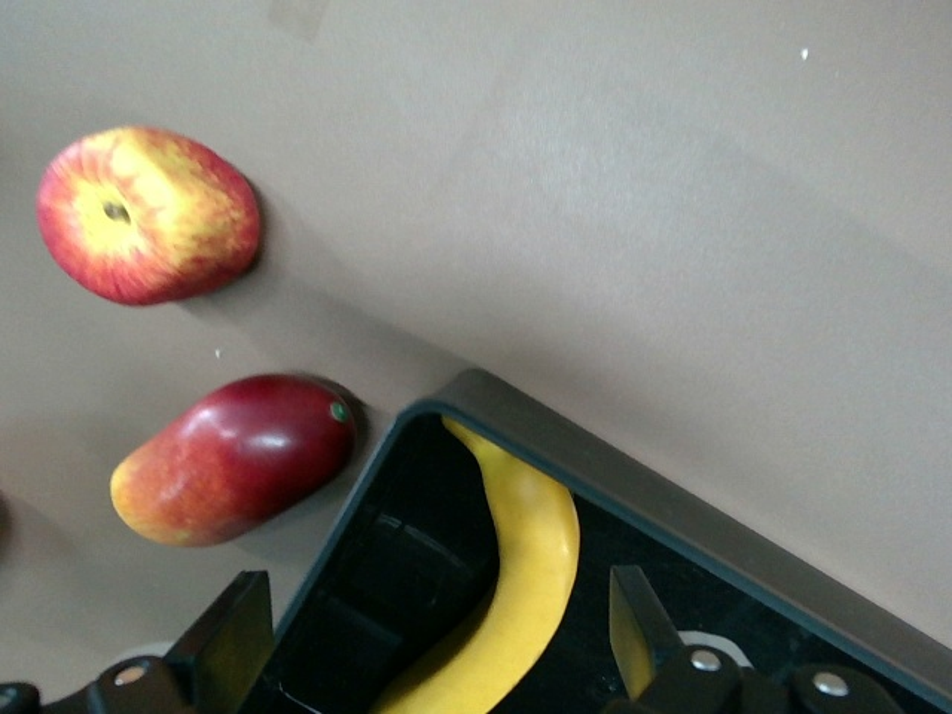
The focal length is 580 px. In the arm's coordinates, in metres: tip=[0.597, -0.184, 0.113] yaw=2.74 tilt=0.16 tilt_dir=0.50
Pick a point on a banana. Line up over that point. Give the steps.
Banana: pixel (521, 595)
Going straight down, the gripper lands at: (477, 461)
Error right in the picture ~ 0.019 m
Error up in the picture ~ -0.058 m
Picture right, in the arm's axes = (cos(yaw), sin(yaw)) = (cos(2.74), sin(2.74)) = (-0.920, 0.391)
Picture up, in the arm's axes = (-sin(yaw), cos(yaw)) = (-0.391, -0.920)
Move = error right * picture right + error up * picture up = 0.019 * (-0.920, 0.391) + (-0.058) * (-0.391, -0.920) = (0.005, 0.061) m
Target = tip + move = (0.597, -0.184) + (0.005, 0.061) = (0.602, -0.123) m
Length of the move = sqrt(0.005**2 + 0.061**2) = 0.061 m
Lined up already (within 0.02 m)? 0.061 >= 0.02, so no
